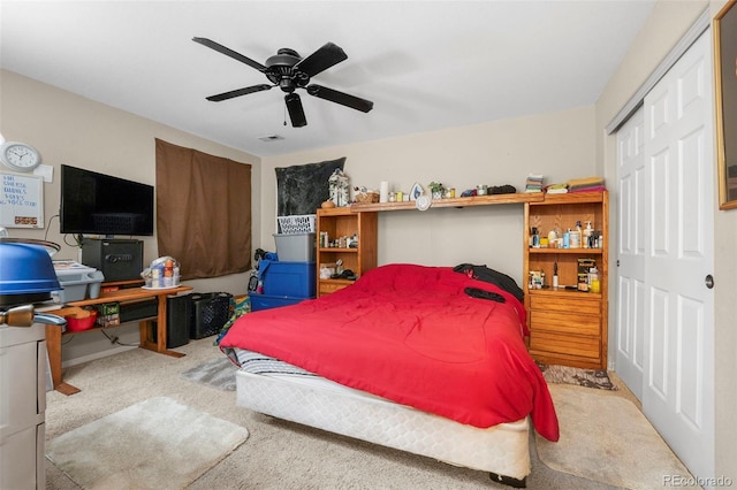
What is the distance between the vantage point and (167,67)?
2.42 metres

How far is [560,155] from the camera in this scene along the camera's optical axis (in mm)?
3232

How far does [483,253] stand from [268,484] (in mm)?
2961

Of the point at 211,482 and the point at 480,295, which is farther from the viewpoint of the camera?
the point at 480,295

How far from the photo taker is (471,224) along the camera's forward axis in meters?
3.58

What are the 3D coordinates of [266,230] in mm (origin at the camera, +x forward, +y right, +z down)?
(4918, -1662, -235)

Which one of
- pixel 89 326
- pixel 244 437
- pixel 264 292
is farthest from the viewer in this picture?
pixel 264 292

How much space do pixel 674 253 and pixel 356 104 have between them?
218 centimetres

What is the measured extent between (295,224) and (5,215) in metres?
2.84

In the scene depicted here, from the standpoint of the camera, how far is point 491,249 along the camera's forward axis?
3.50 metres

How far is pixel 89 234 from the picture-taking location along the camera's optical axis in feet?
9.46

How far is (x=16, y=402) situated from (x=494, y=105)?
3780 millimetres

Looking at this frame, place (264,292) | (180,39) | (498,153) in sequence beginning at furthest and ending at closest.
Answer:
1. (264,292)
2. (498,153)
3. (180,39)

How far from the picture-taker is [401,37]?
207cm

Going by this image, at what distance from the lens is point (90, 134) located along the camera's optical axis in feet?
9.71

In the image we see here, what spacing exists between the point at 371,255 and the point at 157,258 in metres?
2.53

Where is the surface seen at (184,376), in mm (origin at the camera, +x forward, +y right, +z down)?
(2576, -1569, 1126)

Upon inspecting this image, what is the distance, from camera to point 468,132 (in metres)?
3.62

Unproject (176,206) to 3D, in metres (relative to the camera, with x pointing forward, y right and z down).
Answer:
(3.68, -2.34, -0.47)

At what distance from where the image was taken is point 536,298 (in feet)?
9.37

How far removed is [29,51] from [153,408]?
2769 millimetres

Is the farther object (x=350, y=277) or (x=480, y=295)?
(x=350, y=277)

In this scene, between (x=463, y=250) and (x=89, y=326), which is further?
(x=463, y=250)
